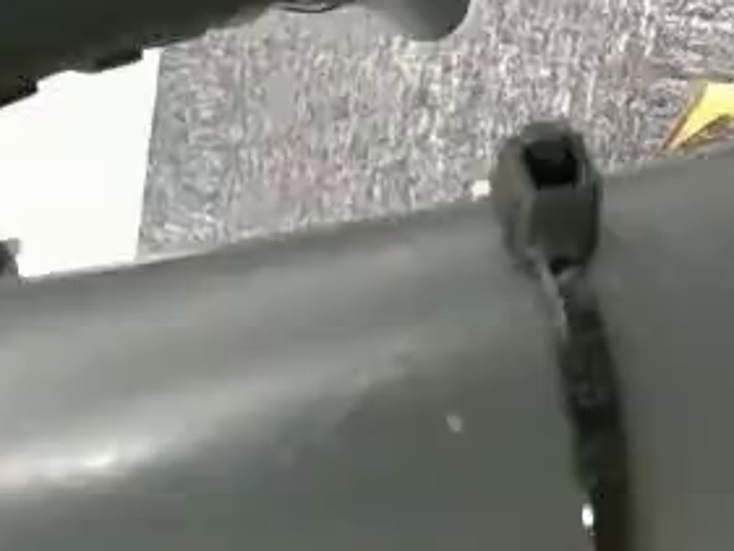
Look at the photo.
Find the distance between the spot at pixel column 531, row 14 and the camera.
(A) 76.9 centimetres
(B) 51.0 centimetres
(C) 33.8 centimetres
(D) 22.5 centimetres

(A)

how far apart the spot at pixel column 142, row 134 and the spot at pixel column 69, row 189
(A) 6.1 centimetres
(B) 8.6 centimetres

(B)

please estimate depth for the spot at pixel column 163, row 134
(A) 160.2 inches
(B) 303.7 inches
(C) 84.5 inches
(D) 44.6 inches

(D)

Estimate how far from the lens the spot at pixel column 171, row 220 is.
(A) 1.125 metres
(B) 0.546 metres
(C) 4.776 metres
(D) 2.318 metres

(A)

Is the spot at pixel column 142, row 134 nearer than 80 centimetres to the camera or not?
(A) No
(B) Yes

(A)

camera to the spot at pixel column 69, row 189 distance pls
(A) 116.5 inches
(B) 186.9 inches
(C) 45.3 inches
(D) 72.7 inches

(C)

